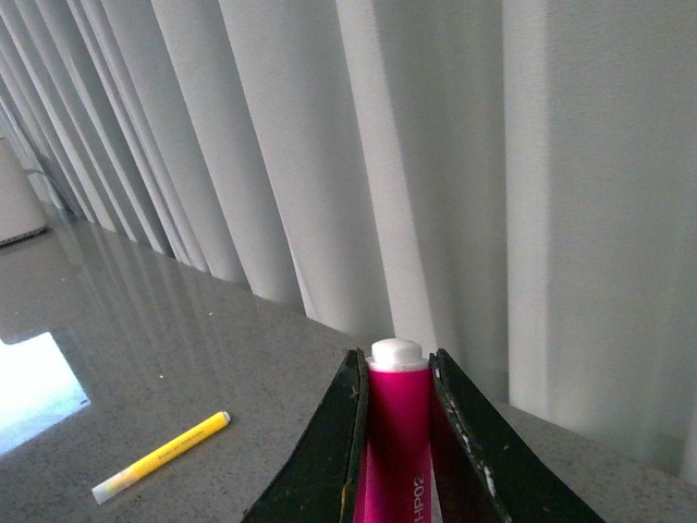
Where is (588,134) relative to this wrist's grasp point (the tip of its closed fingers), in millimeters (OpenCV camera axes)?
(141, -105, 167)

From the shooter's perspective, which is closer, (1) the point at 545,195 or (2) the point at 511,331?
(1) the point at 545,195

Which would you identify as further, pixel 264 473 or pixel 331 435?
pixel 264 473

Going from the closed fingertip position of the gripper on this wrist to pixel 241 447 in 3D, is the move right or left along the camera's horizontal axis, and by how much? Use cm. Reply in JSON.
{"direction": "left", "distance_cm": 11.5}

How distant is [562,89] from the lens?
0.837 ft

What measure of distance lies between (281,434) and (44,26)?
1.001 m

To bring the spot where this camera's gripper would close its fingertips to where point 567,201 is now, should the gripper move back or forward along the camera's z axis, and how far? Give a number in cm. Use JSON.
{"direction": "forward", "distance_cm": 18.8}

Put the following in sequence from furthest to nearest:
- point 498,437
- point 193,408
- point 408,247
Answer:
1. point 193,408
2. point 408,247
3. point 498,437

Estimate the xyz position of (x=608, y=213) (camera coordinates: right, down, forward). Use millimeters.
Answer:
(176, -37, 292)

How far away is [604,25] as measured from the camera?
23.9 centimetres

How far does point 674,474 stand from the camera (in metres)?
0.361

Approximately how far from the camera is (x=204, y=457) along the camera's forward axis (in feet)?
1.402

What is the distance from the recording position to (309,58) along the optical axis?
410 millimetres

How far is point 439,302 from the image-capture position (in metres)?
0.439

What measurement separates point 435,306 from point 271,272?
1.031 feet

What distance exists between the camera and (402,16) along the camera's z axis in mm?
332

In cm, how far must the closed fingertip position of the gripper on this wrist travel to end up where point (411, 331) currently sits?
38.5

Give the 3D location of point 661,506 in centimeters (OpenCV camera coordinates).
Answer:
(22.7, 17.3, 31.2)

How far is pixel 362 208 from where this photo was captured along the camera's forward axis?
48.7 cm

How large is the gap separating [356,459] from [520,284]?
30.7cm

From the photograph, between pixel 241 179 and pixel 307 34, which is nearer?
pixel 307 34

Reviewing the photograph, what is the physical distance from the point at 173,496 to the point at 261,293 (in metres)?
0.361

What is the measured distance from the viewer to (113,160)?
0.937 m

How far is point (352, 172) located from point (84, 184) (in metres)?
1.111

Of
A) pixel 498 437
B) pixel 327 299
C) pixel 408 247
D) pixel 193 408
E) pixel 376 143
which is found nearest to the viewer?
pixel 498 437

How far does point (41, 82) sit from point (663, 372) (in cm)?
135.2

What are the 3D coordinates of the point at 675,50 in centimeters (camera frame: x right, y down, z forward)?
(18.6, -12.3, 24.5)
